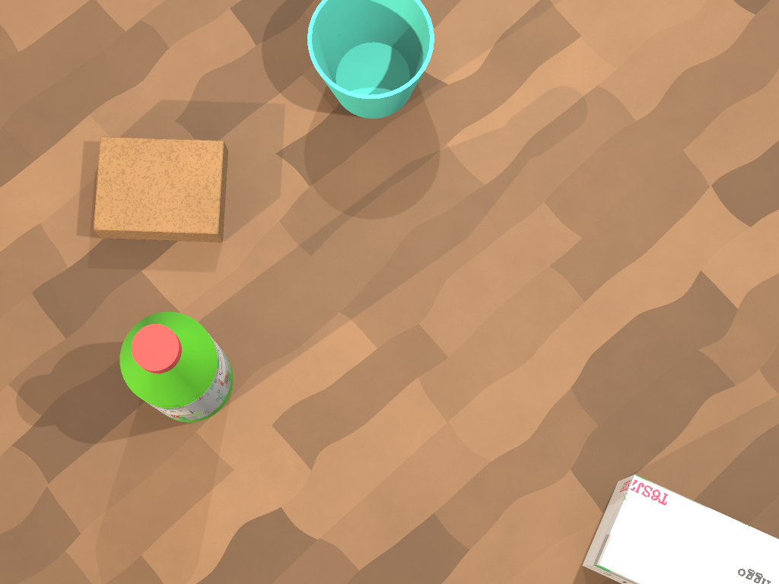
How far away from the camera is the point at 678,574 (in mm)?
984

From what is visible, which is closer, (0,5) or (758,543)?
(758,543)

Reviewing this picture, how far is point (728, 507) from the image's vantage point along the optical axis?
1.072 m

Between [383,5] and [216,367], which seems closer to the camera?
[216,367]

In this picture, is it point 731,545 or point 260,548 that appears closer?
point 731,545

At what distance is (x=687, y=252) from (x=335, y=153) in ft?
0.902

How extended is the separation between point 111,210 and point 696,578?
489 mm

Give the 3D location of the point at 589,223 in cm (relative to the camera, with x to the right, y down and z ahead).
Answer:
(15.0, -5.2, 111.1)

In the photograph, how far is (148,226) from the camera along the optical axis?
1083 mm

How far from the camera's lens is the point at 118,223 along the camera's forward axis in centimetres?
108.4

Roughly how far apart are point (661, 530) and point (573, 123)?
0.321 metres

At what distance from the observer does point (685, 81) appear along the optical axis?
1.131m

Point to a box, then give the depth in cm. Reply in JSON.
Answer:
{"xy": [161, 189], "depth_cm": 108.8}

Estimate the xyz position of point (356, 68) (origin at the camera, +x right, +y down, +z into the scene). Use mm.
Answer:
(-25, -171, 1131)

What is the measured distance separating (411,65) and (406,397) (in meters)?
0.252

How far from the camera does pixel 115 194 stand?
108.8cm

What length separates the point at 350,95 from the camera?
1038 mm

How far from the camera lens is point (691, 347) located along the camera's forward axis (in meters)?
1.093
